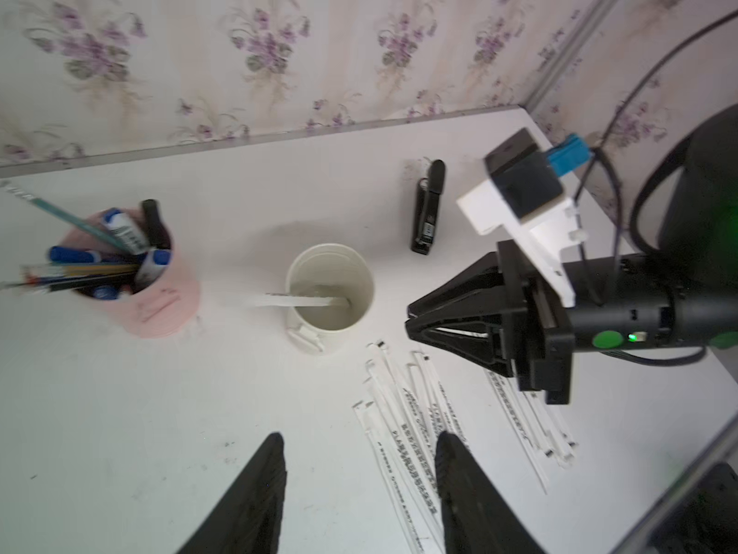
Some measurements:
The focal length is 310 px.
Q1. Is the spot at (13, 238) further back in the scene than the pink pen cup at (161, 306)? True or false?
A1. true

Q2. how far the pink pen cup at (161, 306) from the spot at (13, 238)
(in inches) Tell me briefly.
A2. Looks like 9.5 inches.

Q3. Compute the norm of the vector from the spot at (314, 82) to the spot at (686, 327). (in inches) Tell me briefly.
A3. Estimated: 21.9 inches.

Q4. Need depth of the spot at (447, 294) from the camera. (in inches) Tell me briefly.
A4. The camera is 9.3 inches from the spot at (447, 294).

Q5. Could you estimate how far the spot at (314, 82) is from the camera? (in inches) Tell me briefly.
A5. It's 20.7 inches away.

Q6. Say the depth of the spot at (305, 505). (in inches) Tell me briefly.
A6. About 13.3 inches from the camera.

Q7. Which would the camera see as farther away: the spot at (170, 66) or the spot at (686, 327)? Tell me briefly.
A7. The spot at (170, 66) is more distant.

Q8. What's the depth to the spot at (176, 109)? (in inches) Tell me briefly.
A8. Close to 18.2 inches.

